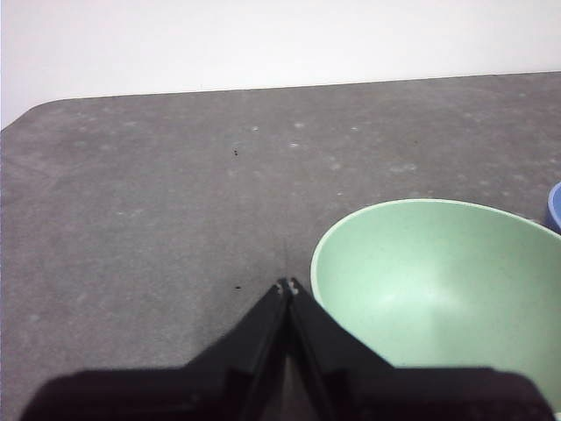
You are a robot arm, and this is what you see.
Q: Work out how far the counter at 159,194 is from the camera's viewpoint.
A. 0.27 metres B. 1.16 metres C. 0.71 metres D. 0.43 metres
A: D. 0.43 metres
Q: Is the spot at pixel 47,83 less than 0.4 metres from the camera?
A. No B. Yes
A: A. No
Q: depth from camera for the spot at pixel 123,367
A. 0.91 metres B. 0.25 metres C. 0.48 metres D. 1.73 metres
A: B. 0.25 metres
Q: depth of the spot at pixel 521,228
A. 0.24 metres B. 0.52 metres
A: A. 0.24 metres
Q: Could you work out the distance between the spot at pixel 357,300 and the counter at 159,194?
A. 0.50 metres B. 0.92 metres C. 0.27 metres
A: C. 0.27 metres
